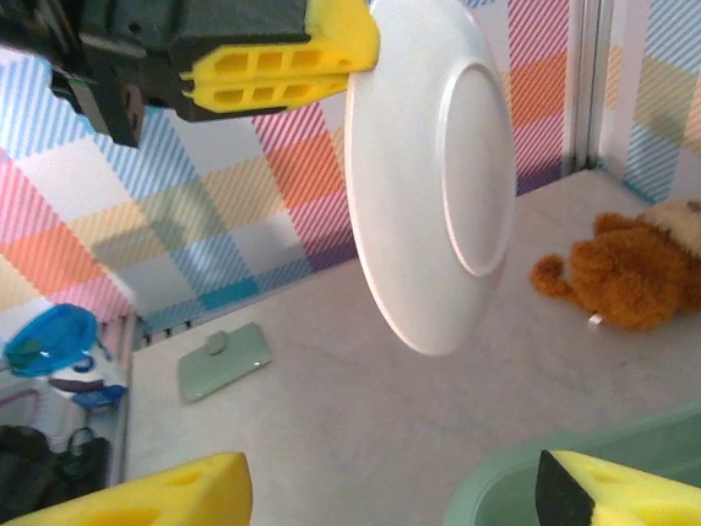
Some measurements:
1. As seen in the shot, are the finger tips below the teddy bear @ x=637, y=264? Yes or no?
yes
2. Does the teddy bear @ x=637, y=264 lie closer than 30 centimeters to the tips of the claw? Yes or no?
no
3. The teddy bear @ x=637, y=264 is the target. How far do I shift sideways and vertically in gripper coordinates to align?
right by 23.8 centimeters, then down by 10.3 centimeters
